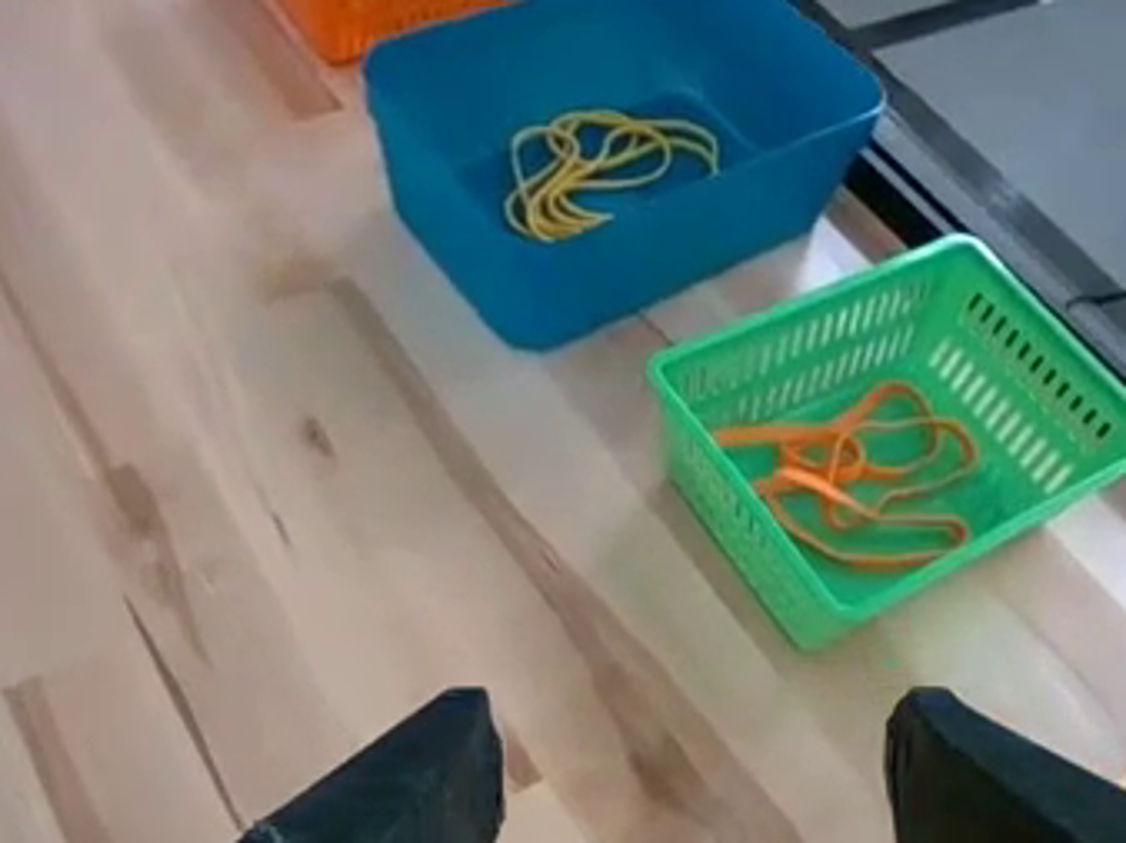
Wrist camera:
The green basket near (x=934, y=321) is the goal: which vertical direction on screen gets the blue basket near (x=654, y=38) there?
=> down
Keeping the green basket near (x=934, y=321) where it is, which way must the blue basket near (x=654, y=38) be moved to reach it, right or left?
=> right
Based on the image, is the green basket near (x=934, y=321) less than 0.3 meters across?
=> yes
